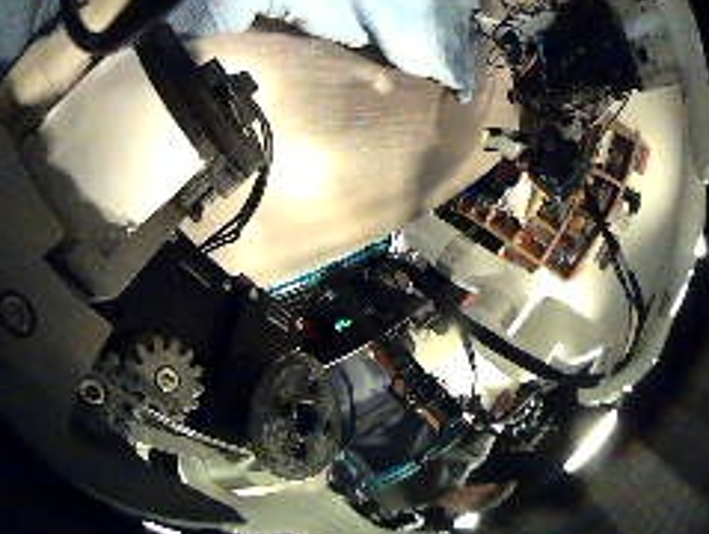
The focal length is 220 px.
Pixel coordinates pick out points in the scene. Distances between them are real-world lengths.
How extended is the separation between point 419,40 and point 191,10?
0.202 m

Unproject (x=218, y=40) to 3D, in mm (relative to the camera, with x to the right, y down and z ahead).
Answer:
(-83, -129, 70)

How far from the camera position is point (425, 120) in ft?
0.764

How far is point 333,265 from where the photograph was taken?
0.498m

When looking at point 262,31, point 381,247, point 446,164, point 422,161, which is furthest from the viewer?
point 381,247

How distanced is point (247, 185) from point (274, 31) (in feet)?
0.415

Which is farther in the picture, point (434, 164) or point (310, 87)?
point (434, 164)

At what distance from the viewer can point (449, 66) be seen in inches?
7.08

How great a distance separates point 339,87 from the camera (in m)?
0.144

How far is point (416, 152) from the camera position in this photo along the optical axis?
265mm

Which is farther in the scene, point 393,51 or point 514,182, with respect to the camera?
point 514,182

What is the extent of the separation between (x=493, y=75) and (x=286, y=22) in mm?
381

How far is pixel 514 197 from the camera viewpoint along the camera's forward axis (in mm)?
1376

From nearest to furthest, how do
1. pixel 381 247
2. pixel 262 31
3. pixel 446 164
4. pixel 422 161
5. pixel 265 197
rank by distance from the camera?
pixel 262 31
pixel 265 197
pixel 422 161
pixel 446 164
pixel 381 247

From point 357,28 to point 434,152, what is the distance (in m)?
0.218

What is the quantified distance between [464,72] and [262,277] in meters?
0.365

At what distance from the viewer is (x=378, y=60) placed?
0.142 metres

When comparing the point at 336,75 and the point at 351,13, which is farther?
the point at 336,75

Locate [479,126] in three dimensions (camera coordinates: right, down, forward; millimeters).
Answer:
(237, -219, 326)

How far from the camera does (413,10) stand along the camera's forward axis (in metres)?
0.110

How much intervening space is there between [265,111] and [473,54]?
293mm

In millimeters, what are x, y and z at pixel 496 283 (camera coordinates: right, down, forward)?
(267, 55, 420)

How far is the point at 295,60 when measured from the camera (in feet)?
0.354
